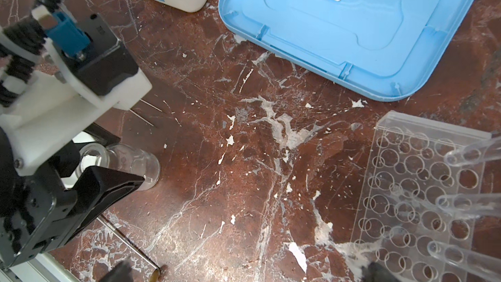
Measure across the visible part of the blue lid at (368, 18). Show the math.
Real span ≈ 25.5 cm
Opposite edges: (222, 18), (463, 18)
Apparent span = 463 − 222 = 241 px
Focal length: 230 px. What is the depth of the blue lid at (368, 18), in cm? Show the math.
Depth = focal length × real span / apparent span = 230 × 25.5 / 241 = 24.3 cm
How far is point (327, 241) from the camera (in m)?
0.225
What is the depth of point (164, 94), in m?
0.298
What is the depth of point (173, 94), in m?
0.295
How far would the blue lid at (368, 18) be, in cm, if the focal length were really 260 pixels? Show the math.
Depth = focal length × real span / apparent span = 260 × 25.5 / 241 = 27.5 cm
